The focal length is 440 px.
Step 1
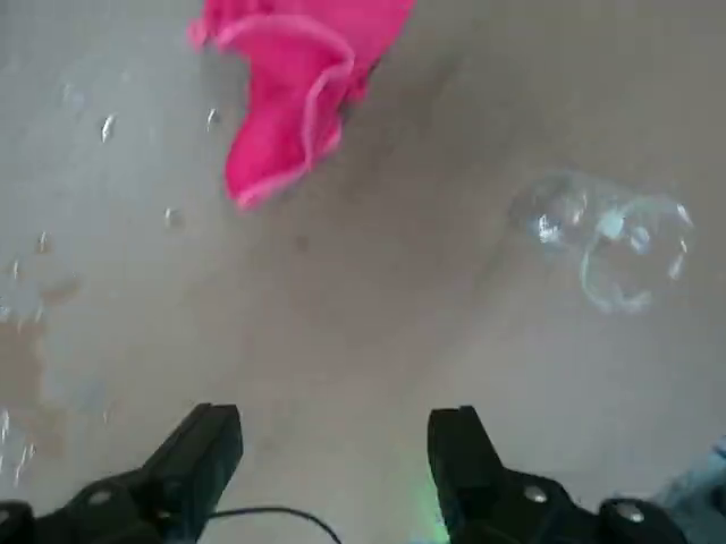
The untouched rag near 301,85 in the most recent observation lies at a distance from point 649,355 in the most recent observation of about 17.8 inches.
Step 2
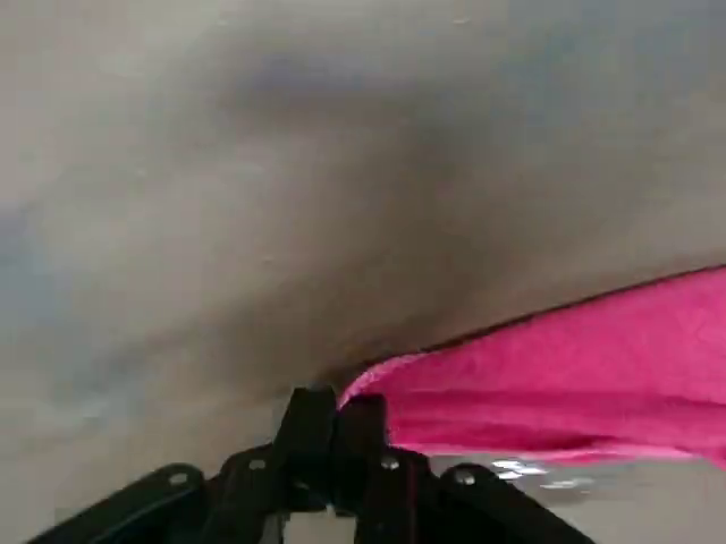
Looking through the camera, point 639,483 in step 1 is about 23.1 inches away.
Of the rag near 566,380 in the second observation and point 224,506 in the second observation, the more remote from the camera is the rag near 566,380 in the second observation.
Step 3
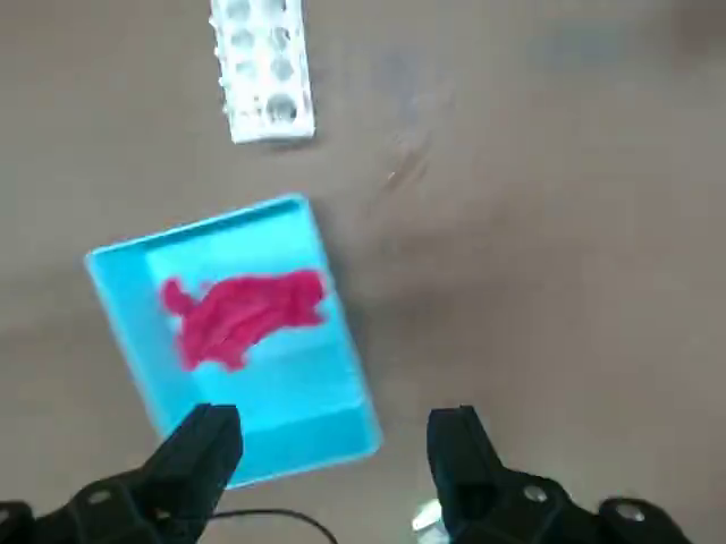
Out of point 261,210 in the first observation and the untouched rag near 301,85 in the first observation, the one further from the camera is point 261,210 in the first observation.
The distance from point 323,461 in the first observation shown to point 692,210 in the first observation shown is 16.5 inches.
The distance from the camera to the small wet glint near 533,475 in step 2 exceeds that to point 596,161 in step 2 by 2.5 inches.
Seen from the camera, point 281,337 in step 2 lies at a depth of 6.6 inches.
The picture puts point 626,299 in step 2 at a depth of 6.5 inches.
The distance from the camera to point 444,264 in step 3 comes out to 22.7 inches.
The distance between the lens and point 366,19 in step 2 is 5.0 inches.
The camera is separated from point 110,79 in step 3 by 20.1 inches.
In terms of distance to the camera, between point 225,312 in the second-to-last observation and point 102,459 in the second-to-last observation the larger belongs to point 102,459 in the second-to-last observation.
